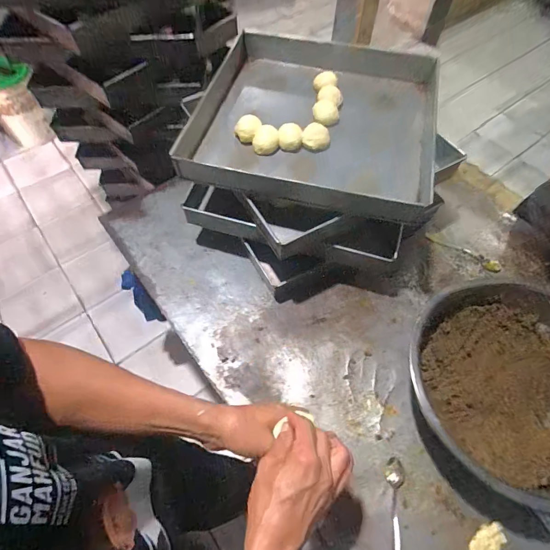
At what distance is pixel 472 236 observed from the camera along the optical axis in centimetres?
81.8

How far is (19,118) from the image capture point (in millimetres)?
1818

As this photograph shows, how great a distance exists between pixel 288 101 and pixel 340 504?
31.89 inches

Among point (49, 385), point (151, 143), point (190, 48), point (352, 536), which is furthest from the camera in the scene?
point (151, 143)

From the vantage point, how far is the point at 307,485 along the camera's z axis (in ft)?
1.11

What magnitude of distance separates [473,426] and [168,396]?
0.50m

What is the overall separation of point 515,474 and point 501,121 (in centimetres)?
217.9

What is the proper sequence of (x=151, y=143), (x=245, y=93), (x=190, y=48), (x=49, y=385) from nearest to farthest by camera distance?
(x=49, y=385) < (x=245, y=93) < (x=190, y=48) < (x=151, y=143)

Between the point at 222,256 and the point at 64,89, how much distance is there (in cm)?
59.8

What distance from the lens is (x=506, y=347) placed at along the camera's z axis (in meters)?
0.65

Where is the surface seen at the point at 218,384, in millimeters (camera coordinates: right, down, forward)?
(-107, 207, 657)

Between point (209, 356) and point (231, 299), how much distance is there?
0.422 ft

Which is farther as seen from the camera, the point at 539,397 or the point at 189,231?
the point at 189,231

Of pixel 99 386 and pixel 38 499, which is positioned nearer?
pixel 38 499

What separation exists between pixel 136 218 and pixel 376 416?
67.7cm

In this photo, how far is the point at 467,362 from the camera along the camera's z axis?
2.117 ft

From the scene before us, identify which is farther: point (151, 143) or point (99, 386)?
point (151, 143)

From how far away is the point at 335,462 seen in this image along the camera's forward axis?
15.14 inches

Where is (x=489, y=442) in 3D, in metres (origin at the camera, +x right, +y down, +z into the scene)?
(0.345, 0.268, 0.556)

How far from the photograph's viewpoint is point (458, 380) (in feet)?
2.07

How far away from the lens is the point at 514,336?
0.65m

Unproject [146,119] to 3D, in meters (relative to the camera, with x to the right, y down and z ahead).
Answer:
(-0.348, -0.422, 0.944)

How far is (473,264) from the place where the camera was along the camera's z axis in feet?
2.56
